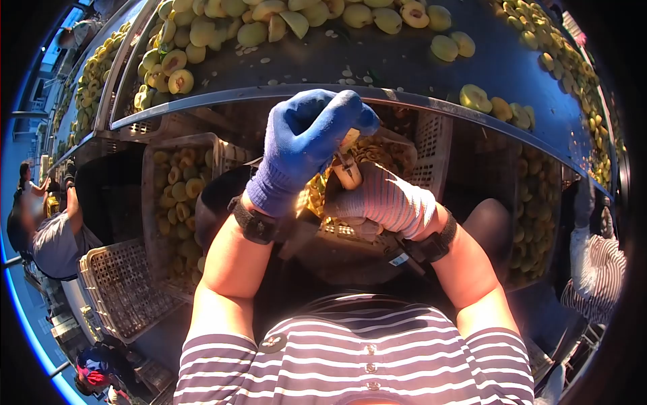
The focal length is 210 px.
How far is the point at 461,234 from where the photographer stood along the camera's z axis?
21.8cm

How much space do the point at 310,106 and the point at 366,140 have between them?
0.524m

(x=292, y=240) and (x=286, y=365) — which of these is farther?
(x=292, y=240)

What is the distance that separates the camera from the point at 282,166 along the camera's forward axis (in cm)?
17.7

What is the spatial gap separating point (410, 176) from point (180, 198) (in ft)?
2.452

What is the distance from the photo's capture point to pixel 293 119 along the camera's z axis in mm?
165

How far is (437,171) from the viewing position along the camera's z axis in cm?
44.5

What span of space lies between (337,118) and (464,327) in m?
0.307

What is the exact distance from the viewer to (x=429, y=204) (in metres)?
0.212

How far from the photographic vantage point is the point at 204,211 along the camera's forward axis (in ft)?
0.918

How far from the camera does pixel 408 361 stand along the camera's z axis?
6.03 inches

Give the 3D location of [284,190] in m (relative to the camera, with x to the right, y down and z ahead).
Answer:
(-0.032, -0.014, 0.206)

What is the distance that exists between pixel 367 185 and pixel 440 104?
194 mm

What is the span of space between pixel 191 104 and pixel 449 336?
52.2cm

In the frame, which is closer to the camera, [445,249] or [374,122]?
[374,122]

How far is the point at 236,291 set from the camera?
241mm

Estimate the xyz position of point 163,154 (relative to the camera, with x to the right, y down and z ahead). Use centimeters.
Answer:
(-53.8, -17.4, 56.9)

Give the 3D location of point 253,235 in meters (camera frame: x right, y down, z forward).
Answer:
(-0.070, 0.035, 0.220)

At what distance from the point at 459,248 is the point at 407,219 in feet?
0.290

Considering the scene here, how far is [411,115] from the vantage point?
64.1 cm

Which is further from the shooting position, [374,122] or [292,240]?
[292,240]
